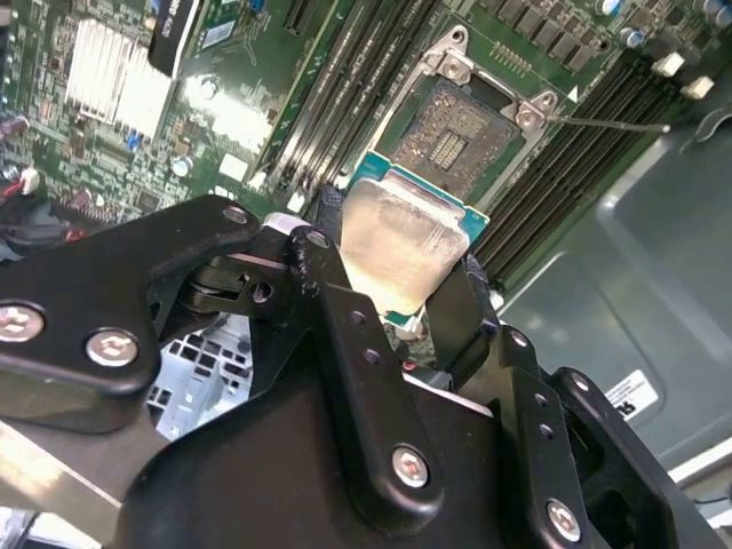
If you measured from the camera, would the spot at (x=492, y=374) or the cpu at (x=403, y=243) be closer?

the spot at (x=492, y=374)

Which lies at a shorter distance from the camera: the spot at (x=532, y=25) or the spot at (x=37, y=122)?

the spot at (x=532, y=25)

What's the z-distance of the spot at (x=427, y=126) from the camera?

23.2 cm

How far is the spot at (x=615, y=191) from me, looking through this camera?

25.0 cm

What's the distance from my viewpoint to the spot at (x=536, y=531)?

6.3 cm

